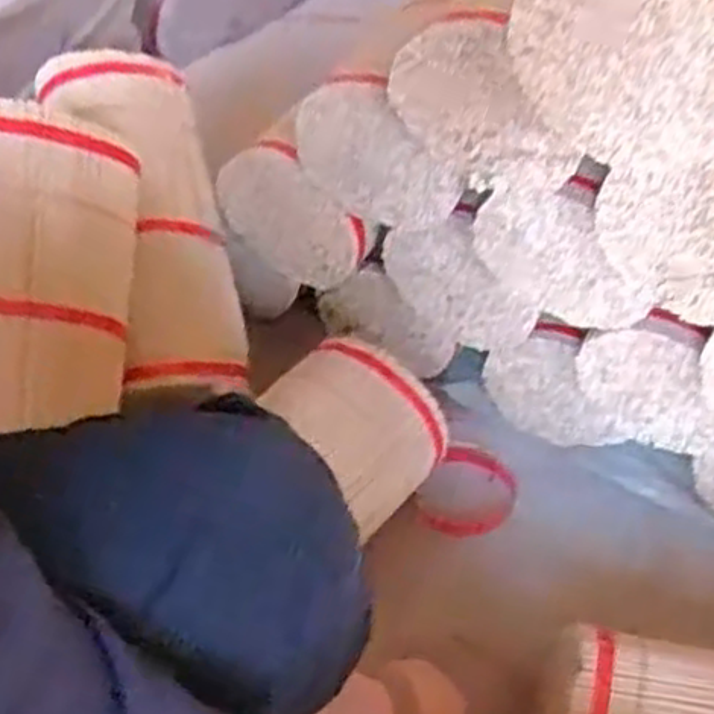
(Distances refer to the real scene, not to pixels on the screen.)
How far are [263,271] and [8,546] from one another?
72.4 centimetres

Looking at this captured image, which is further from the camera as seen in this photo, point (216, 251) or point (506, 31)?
point (216, 251)

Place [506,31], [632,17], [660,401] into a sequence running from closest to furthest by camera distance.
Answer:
[632,17] → [506,31] → [660,401]

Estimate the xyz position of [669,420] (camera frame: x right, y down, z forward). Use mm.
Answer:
(258, 53, 866)

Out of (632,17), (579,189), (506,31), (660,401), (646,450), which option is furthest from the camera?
(646,450)

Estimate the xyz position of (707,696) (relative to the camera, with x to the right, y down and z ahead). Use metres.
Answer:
(0.232, 0.225, 0.675)

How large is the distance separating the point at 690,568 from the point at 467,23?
0.521 m

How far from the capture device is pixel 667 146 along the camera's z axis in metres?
0.635

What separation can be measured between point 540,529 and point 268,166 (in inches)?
16.66

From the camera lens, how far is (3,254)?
77.3cm

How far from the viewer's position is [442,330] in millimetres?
987

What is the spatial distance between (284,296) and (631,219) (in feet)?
1.338

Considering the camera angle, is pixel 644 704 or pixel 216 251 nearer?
pixel 644 704

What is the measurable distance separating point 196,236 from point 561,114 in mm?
372

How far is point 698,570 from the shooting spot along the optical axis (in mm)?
940

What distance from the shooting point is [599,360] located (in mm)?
851

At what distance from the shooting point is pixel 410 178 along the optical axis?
33.16 inches

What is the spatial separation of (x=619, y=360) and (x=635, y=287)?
0.106m

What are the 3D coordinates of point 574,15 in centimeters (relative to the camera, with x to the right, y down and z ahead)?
(11.9, -18.4, 59.8)

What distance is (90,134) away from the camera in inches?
32.33

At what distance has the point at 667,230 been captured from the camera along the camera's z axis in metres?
0.703

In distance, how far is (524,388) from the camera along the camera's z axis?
3.207 feet

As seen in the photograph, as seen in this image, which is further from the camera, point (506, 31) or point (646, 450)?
point (646, 450)
